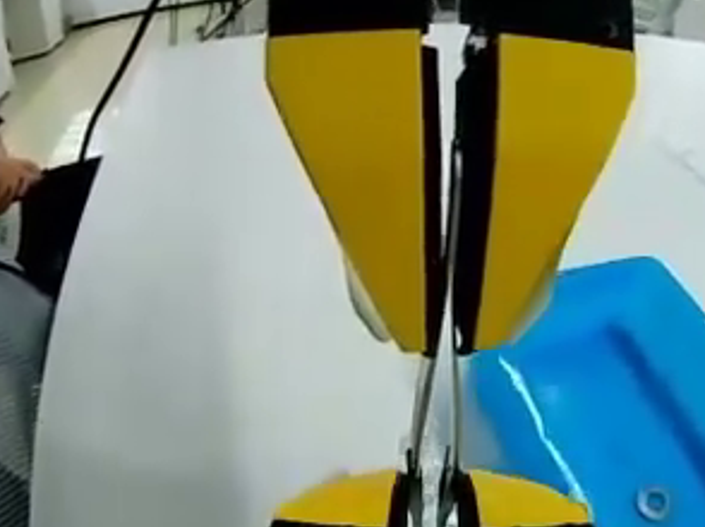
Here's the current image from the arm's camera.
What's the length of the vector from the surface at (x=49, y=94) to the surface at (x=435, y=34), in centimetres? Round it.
Approximately 292cm.
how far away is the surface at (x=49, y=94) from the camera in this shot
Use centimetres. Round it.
Around 267cm.
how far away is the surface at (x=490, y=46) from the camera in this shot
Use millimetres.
Its depth is about 62mm.
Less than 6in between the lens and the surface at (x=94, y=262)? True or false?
False.
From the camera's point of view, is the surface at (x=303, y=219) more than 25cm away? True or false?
True.
